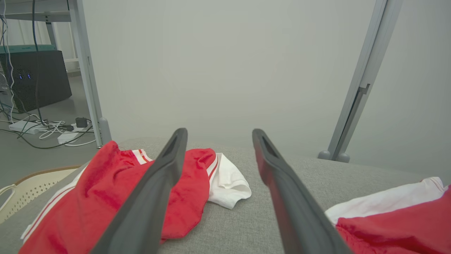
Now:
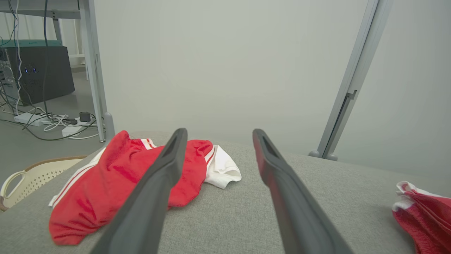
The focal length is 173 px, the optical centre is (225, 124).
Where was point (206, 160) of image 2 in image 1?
[209, 173]
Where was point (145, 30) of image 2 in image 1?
[137, 27]
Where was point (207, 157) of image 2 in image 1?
[209, 169]
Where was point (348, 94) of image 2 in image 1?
[360, 88]
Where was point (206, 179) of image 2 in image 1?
[210, 198]
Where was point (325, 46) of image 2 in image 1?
[334, 36]
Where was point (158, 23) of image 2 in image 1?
[151, 20]
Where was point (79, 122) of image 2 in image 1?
[75, 129]
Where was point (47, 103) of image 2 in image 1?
[41, 110]
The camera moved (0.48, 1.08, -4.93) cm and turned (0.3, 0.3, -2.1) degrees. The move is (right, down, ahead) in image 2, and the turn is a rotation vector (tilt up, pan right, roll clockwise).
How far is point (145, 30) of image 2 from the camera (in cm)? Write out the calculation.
In image 1: (137, 27)
Lens distortion: small
Corrected for the turn = (137, 27) rotated by (-0.3, -0.3, 2.1) degrees = (140, 25)
Disparity in x = 140 - 145 = -5 px, too small to triangulate
Estimated depth ≈ 65.7 cm
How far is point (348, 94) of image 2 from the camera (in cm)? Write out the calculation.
In image 1: (360, 88)
Lens distortion: small
Corrected for the turn = (360, 88) rotated by (-0.3, -0.3, 2.1) degrees = (360, 94)
Disparity in x = 360 - 348 = 12 px
Pixels from centre = 360 - 225 = 135 px
Depth = (focal length × move right - pixels from centre × move ahead) / disparity = (173 × 0.48 - 135 × (-4.93)) / 12 = (83.04 - (-665.55)) / 12 = 748.59 / 12 = 62.4 cm
